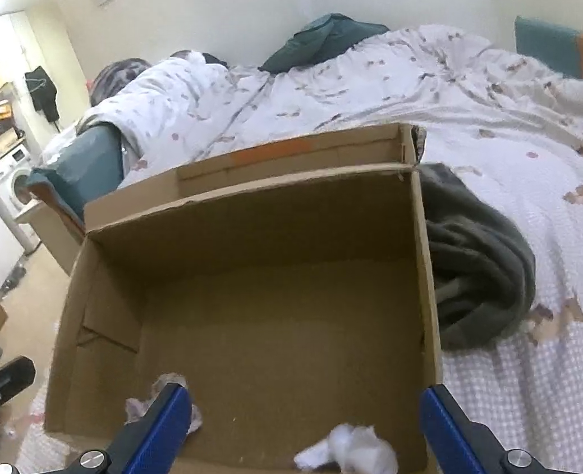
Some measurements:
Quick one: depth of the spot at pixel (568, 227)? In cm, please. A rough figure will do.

Approximately 30 centimeters.

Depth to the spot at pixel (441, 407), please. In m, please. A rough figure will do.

Approximately 0.09 meters.

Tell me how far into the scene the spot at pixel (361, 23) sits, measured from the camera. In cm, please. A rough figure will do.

Approximately 127 centimeters.

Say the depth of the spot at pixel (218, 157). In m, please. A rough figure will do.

Approximately 0.42 meters.

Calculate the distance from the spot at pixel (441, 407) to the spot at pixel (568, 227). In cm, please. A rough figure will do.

Approximately 34 centimeters.

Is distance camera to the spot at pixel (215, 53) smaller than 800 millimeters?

No.

